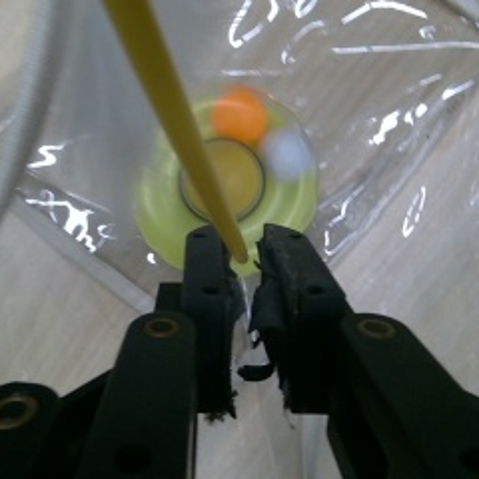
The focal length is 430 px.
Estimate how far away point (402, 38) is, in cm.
24.3
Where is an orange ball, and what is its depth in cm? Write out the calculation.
Location: (238, 114)
Edges: (214, 106), (265, 121)
Span in the image = √((265 - 214)² + (121 - 106)²) = 53 px
Real span ≈ 2.3 cm
Depth = focal length × real span / span in the image = 430 × 2.3 / 53 = 18.7 cm
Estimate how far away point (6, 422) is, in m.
0.056
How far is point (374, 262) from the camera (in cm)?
24.4
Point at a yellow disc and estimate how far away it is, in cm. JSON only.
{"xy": [238, 172], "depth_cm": 18.9}
